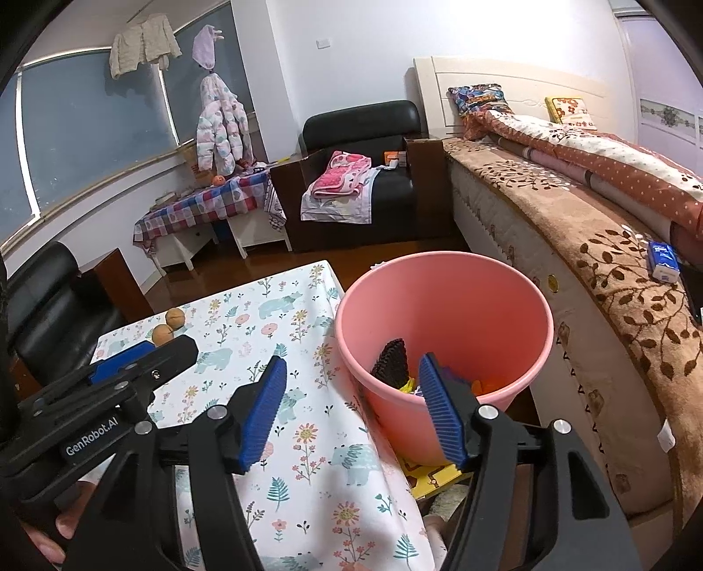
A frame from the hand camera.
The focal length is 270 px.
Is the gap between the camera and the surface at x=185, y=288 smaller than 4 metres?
yes
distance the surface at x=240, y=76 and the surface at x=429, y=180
1.76 metres
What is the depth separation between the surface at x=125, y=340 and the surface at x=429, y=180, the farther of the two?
0.86 metres
